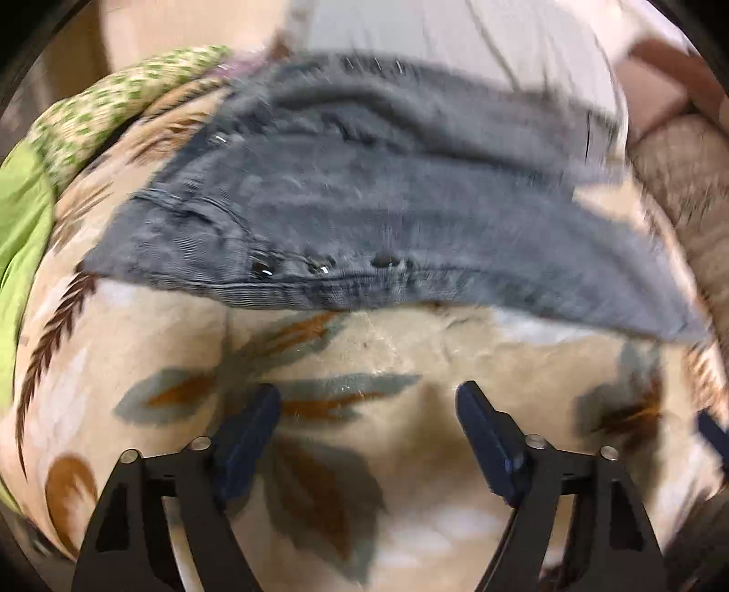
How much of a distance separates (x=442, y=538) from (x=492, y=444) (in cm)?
7.5

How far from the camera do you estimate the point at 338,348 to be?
0.16m

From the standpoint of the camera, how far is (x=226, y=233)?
17.2 cm

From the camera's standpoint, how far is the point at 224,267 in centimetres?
16.6

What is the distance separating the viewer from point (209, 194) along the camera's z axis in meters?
0.19

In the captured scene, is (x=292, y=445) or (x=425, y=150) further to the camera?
(x=425, y=150)

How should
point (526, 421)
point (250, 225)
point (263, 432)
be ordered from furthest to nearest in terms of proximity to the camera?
point (250, 225)
point (526, 421)
point (263, 432)

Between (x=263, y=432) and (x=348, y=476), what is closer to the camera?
(x=263, y=432)

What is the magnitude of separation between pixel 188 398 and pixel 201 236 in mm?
110

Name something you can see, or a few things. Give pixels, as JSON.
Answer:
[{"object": "leaf-patterned blanket", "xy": [387, 346]}]

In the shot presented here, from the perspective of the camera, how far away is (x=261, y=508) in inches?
4.42

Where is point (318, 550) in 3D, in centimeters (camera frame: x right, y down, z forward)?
(-2.4, 12.2, 10.3)

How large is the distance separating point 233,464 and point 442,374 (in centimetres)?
11.9

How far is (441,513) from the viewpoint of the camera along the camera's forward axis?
110mm

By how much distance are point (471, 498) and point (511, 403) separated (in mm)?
55

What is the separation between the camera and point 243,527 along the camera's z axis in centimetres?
10.5

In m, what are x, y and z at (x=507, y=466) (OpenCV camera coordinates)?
(0.040, 0.044, 0.064)

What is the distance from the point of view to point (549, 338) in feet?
0.50
